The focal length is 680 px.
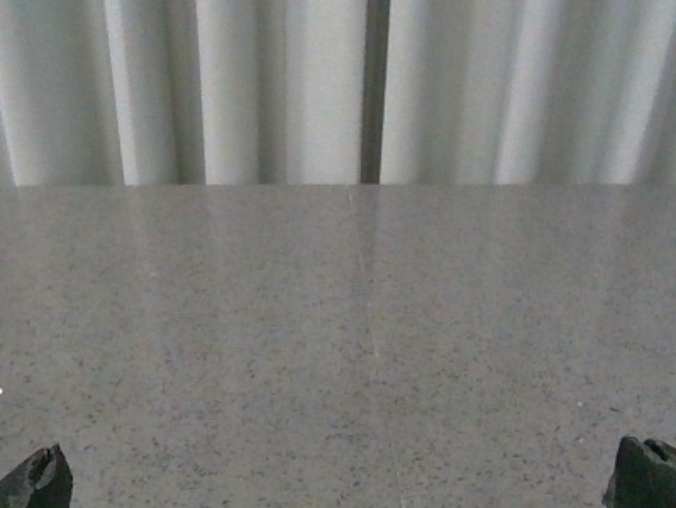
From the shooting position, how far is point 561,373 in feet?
1.31

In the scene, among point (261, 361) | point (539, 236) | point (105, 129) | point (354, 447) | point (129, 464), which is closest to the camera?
point (129, 464)

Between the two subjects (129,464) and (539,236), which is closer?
(129,464)

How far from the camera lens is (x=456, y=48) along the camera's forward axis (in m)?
0.67

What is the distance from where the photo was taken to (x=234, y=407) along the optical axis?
0.35 meters

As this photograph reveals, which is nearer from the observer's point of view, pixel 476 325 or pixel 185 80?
pixel 476 325

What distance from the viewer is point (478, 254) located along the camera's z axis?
0.55 metres

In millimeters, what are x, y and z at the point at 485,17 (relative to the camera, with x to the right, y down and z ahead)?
(135, -218, 663)

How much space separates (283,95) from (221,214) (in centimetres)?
15.4

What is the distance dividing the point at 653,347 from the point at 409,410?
6.77 inches

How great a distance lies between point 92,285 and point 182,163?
0.28 m

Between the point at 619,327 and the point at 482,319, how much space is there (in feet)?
0.28

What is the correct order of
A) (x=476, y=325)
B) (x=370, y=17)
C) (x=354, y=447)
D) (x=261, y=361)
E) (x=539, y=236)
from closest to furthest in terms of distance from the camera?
(x=354, y=447) → (x=261, y=361) → (x=476, y=325) → (x=539, y=236) → (x=370, y=17)

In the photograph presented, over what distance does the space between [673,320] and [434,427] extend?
20.8cm

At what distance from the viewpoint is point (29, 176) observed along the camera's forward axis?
68.6 centimetres

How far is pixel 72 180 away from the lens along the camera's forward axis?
2.347 feet

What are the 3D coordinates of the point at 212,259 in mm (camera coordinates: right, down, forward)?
(-98, 5, 520)

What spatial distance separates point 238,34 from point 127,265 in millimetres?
263

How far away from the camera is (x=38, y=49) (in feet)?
2.12

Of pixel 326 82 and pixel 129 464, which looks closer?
pixel 129 464

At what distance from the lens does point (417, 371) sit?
1.293 ft

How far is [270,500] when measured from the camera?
0.29m

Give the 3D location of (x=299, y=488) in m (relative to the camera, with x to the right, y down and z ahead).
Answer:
(-0.018, 0.108, 0.303)
